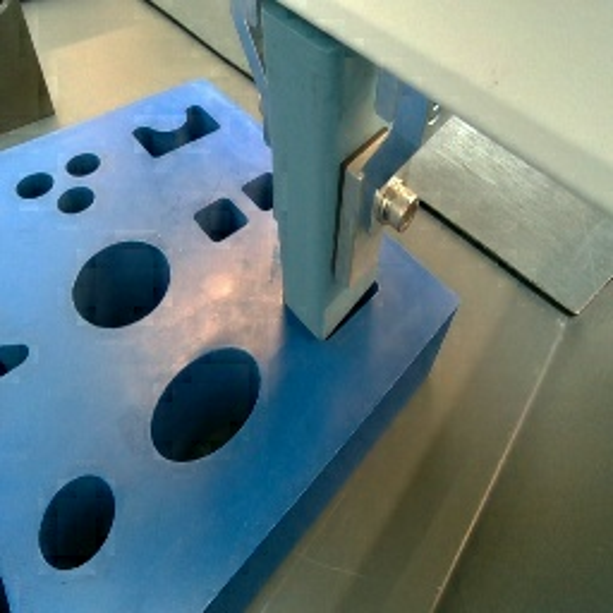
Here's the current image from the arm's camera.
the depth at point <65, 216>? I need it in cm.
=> 19.2
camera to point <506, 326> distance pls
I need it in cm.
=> 24.1
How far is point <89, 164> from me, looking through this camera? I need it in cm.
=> 22.4
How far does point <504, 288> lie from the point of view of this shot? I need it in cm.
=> 25.9
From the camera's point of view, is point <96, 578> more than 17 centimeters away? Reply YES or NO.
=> NO
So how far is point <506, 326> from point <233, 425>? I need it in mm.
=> 179
